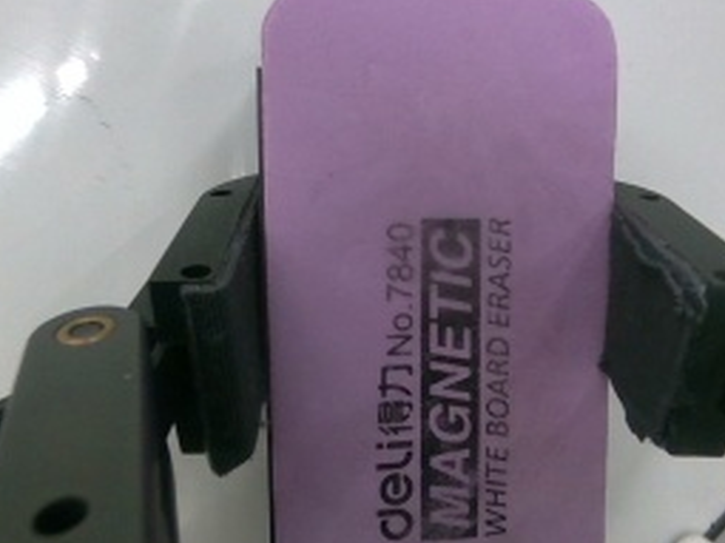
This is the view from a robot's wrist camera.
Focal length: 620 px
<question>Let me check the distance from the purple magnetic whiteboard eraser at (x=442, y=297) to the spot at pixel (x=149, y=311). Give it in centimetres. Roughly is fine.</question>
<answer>Approximately 4 centimetres</answer>
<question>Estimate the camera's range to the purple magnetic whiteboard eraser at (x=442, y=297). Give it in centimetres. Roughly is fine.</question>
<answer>Approximately 10 centimetres</answer>
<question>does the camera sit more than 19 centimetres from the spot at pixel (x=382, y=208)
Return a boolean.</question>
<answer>False</answer>
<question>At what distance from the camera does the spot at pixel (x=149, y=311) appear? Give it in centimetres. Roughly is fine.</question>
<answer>Approximately 9 centimetres</answer>
